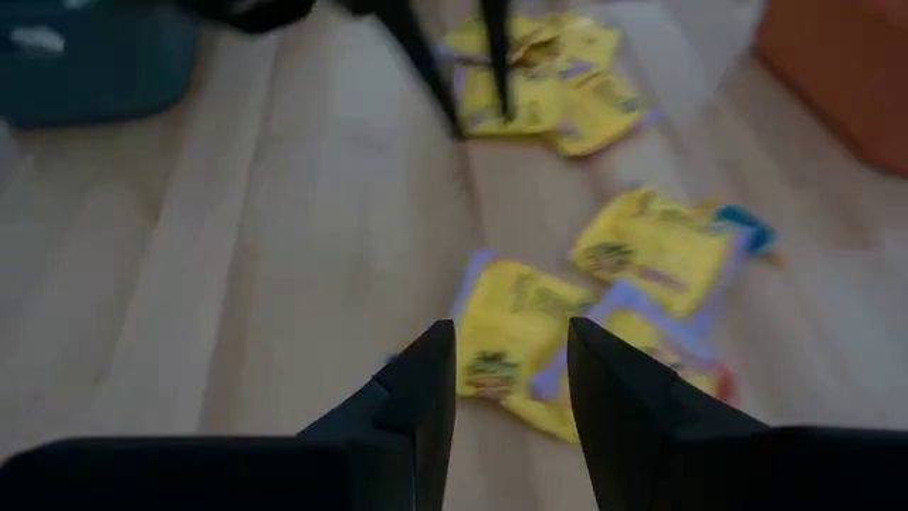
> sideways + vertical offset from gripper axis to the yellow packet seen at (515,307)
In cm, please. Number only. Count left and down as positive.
-1.7, 4.5
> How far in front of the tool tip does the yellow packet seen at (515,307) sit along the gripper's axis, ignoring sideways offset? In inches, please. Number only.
4.1
